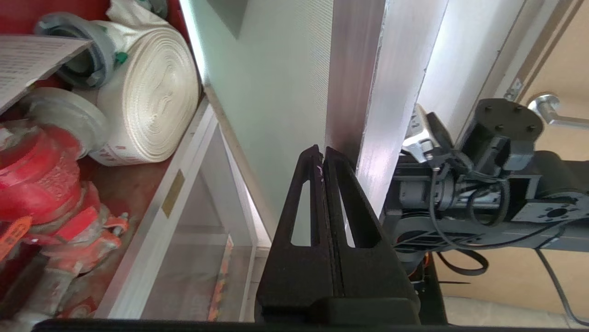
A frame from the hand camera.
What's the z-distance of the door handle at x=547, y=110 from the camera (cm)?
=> Approx. 62.2 cm.
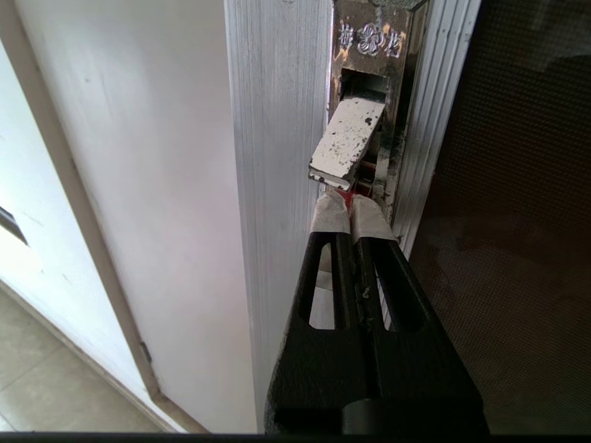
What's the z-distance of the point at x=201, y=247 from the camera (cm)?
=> Approx. 61.8 cm.
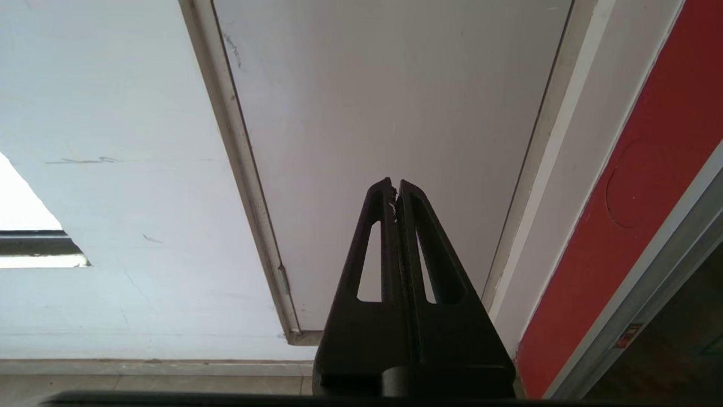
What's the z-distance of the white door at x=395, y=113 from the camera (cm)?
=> Approx. 62.7 cm.
